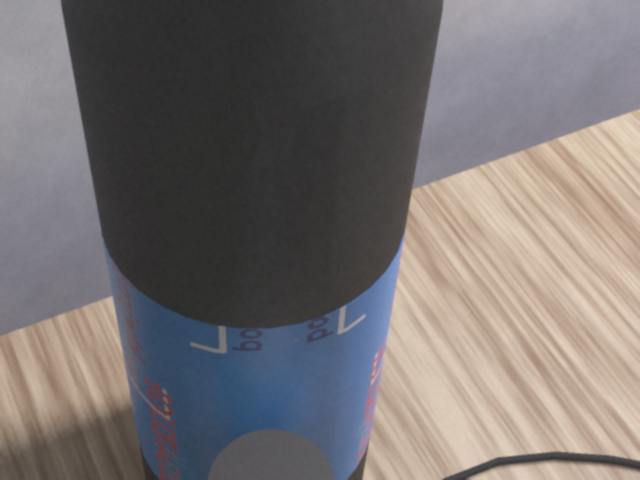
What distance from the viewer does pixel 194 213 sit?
236 mm

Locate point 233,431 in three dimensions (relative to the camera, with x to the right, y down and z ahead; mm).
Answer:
(-26, 58, 310)

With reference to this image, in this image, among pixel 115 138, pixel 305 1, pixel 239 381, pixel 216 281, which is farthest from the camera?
pixel 239 381

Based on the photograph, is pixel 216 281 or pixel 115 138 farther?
pixel 216 281

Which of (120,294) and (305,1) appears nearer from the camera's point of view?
(305,1)

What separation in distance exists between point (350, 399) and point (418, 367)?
0.13m

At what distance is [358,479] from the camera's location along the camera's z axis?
38.8 centimetres

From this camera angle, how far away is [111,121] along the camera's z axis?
0.23 meters

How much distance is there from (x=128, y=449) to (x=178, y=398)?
0.12 meters

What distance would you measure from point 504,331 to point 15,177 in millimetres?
237

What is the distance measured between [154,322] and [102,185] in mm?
45

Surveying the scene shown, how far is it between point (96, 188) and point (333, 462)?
5.28 inches

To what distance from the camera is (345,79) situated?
0.21 meters

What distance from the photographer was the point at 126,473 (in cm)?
40.9

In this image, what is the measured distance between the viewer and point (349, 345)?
293 mm

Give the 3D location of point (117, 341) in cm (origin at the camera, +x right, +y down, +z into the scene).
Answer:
(-8.8, 4.4, 44.9)

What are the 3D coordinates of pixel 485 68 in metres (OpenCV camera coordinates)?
(0.095, -0.098, 0.590)

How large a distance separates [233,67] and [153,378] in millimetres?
130

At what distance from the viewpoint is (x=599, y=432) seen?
431 mm

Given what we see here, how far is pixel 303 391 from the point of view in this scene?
0.30 m

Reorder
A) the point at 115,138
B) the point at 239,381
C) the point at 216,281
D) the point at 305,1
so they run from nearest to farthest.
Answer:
the point at 305,1
the point at 115,138
the point at 216,281
the point at 239,381

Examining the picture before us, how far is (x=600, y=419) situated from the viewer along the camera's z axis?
0.43 meters
